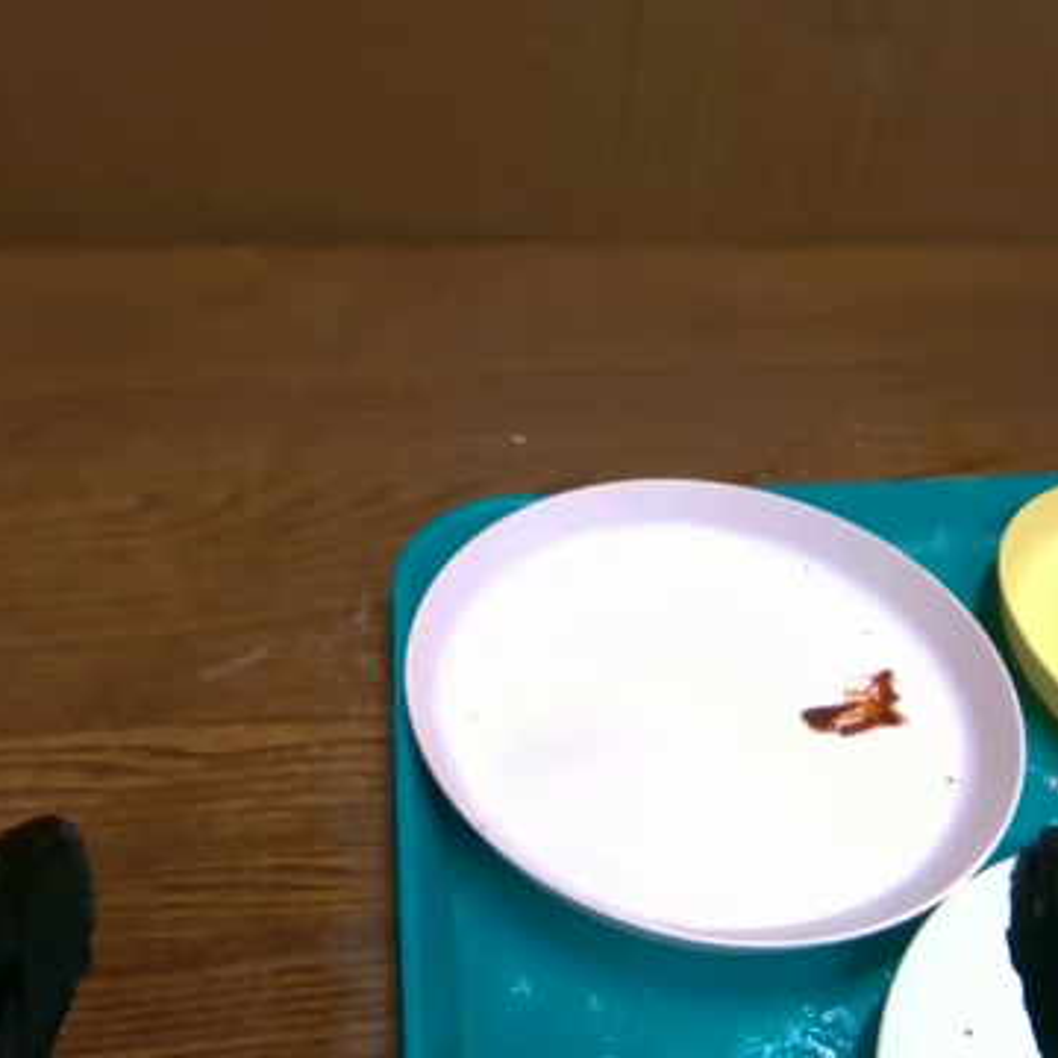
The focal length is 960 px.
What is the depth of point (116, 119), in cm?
53.1
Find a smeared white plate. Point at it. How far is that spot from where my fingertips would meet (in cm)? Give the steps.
Where the fingertips would meet: pixel (543, 870), depth ≈ 9.5 cm
Smeared white plate: pixel (697, 706), depth ≈ 30.6 cm
Forward = object depth − fingertip depth = 30.6 − 9.5 = 21.1 cm
Right of the fingertips ≈ 4.7 cm
Down from the fingertips ≈ 2.2 cm
Total distance = √(forward² + right² + down²) = √(21.1² + 4.7² + 2.2²) = 21.7 cm
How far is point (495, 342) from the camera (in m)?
0.49
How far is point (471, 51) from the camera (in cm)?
53.1
